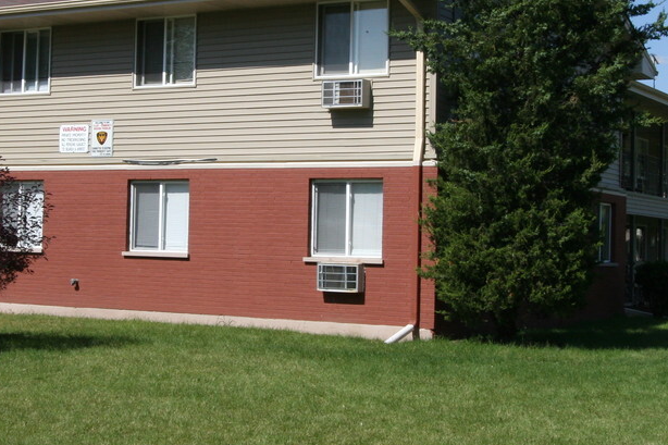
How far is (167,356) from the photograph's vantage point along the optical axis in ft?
44.1

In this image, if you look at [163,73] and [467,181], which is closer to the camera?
[467,181]

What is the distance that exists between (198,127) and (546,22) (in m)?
6.24

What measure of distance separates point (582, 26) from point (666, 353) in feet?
15.4

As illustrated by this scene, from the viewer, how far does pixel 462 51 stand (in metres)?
15.5

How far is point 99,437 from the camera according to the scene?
889cm

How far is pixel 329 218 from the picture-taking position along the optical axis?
58.1 ft

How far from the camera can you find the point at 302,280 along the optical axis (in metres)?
17.7

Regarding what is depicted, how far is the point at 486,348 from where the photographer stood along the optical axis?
50.7ft

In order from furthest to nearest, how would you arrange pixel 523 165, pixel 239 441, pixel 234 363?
1. pixel 523 165
2. pixel 234 363
3. pixel 239 441

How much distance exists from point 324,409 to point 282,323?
758 cm

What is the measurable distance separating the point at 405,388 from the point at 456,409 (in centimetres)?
120

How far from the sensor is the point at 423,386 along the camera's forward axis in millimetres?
11718

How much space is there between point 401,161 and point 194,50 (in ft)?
14.2

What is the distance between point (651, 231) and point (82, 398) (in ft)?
73.8

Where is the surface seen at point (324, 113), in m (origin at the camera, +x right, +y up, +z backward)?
(-0.15, 1.70, -17.60)

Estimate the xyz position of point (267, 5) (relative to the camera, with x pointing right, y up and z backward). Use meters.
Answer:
(-1.08, 3.49, -18.07)

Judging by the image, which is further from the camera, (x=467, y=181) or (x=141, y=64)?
(x=141, y=64)

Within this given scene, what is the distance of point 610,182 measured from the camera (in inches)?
915

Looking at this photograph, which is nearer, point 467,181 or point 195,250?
point 467,181

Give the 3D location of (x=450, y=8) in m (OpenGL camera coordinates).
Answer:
(1.73, 3.17, -16.67)

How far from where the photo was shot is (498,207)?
15.6 metres

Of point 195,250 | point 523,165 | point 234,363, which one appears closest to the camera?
point 234,363
